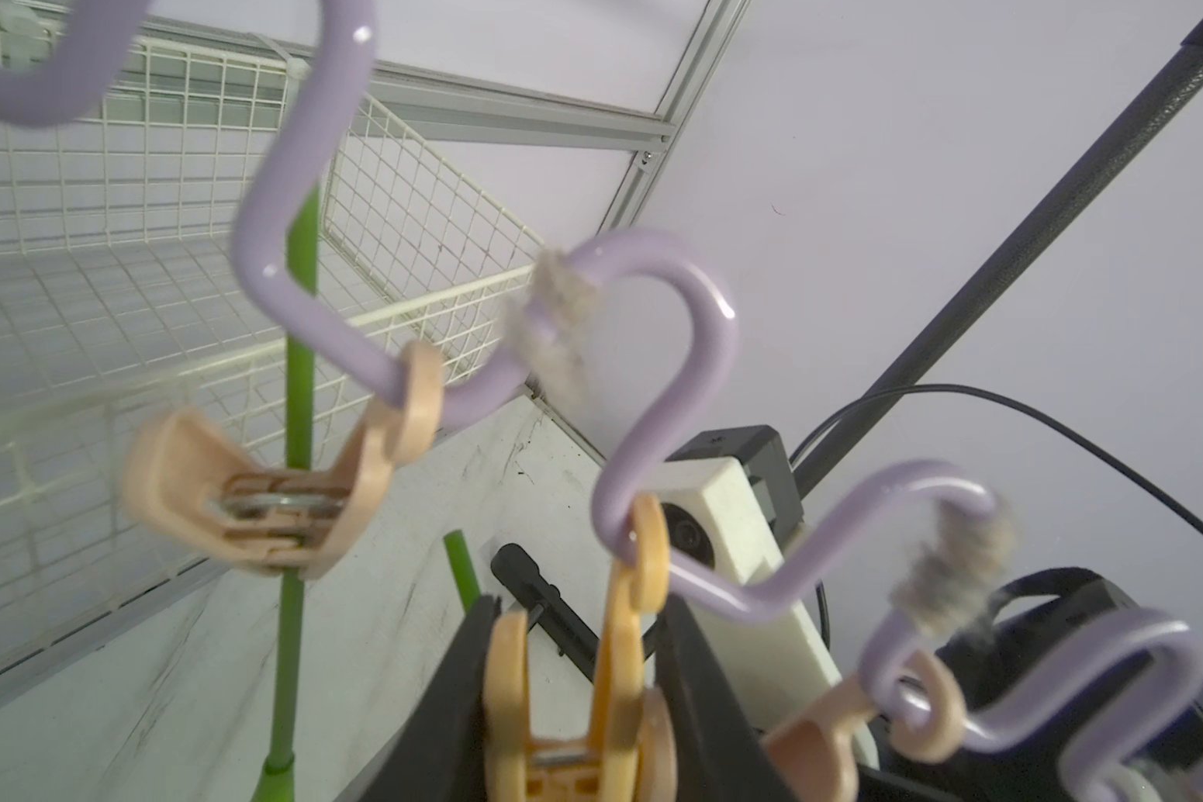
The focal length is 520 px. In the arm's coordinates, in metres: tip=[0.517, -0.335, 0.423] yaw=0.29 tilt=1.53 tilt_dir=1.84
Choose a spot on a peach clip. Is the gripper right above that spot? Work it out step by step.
Peach clip: pixel (620, 645)
Going straight down, the gripper lands at: (583, 625)
Offset right in the image ≈ -0.003 m
Offset up in the image ≈ -0.015 m
Image right, in the arm's axes = (cos(yaw), sin(yaw)) = (cos(0.29), sin(0.29)) = (0.958, 0.286)
Image up, in the arm's axes = (-sin(yaw), cos(yaw)) = (-0.286, 0.958)
Move = offset right × image right + offset up × image up = -0.003 × (0.958, 0.286) + (-0.015) × (-0.286, 0.958) = (0.001, -0.015) m
Goal = tip + move = (0.517, -0.335) + (0.001, -0.015) = (0.518, -0.350) m
Length of the move = √(0.001² + (-0.015)²) = 0.015 m
Lined up (within 0.02 m)? 0.015 < 0.02, so yes
